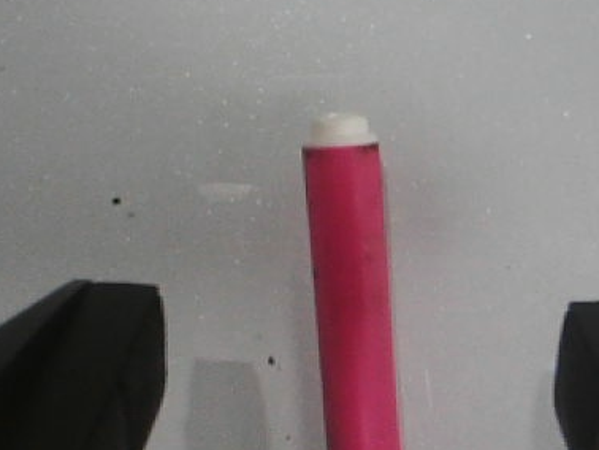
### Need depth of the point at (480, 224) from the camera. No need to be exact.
16 centimetres or so.

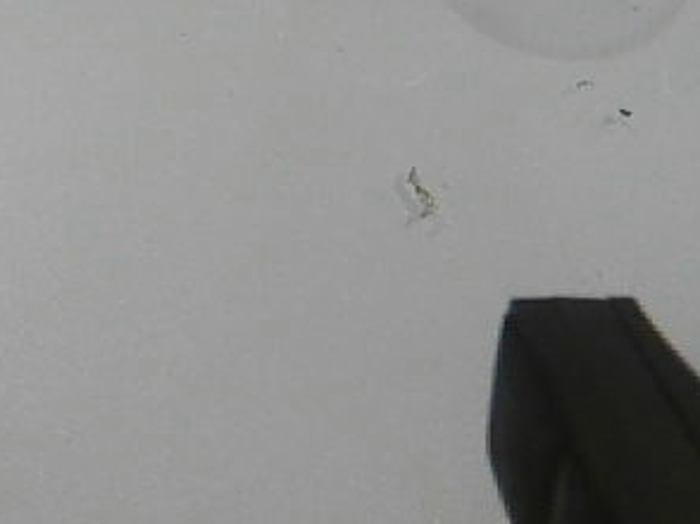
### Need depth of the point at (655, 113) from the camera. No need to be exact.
40 centimetres or so.

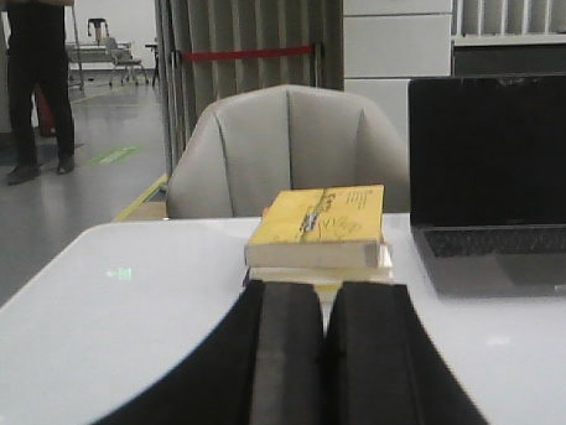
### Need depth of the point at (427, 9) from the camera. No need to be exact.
305 centimetres or so.

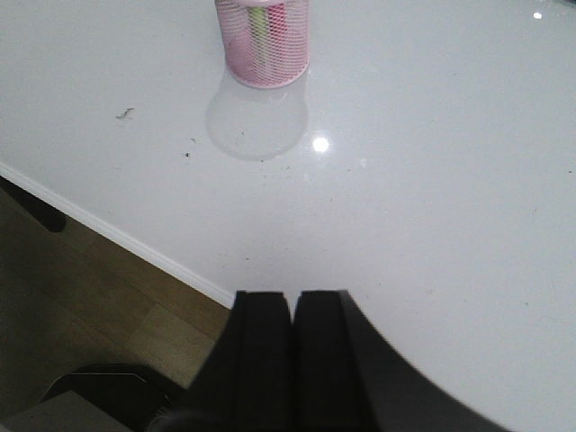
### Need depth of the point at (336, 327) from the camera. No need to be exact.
10 centimetres or so.

